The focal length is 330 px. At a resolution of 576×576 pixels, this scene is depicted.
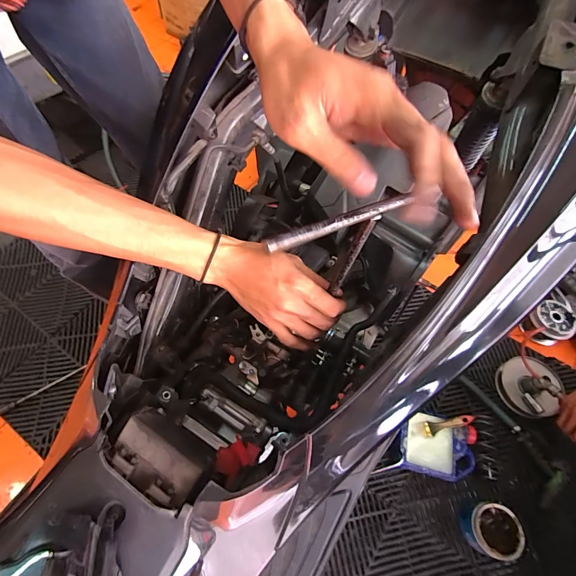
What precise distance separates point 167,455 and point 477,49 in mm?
664

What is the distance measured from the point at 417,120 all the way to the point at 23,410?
1066mm

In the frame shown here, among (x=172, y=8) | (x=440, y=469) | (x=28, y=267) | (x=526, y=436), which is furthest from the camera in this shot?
(x=172, y=8)

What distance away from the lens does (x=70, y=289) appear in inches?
40.30

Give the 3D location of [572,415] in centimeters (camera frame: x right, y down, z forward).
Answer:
(58.4, 26.2, 68.3)

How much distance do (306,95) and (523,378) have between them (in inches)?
38.54

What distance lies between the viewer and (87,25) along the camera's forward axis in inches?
17.38

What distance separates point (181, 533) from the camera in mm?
294

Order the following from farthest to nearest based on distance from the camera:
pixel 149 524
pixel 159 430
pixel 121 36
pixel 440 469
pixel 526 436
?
pixel 526 436 > pixel 440 469 > pixel 121 36 > pixel 159 430 > pixel 149 524

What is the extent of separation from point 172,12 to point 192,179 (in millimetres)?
1594

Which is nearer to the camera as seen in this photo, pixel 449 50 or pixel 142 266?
pixel 142 266

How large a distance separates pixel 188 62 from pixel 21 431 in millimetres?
929

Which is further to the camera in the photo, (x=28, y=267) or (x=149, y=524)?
(x=28, y=267)

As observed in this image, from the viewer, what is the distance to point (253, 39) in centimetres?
23.1

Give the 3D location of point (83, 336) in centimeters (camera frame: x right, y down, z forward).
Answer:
(-58.5, 13.9, 95.0)

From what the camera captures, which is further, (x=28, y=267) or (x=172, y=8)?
(x=172, y=8)

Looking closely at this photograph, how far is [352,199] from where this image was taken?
571 mm

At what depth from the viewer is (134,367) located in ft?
1.41

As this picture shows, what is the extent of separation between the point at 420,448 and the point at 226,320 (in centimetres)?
58.1

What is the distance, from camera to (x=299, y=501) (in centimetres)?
32.2

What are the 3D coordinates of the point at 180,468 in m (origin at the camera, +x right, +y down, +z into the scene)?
(-0.102, 0.171, 0.314)

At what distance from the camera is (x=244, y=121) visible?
449 mm

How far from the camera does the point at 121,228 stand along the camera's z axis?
29.9 cm
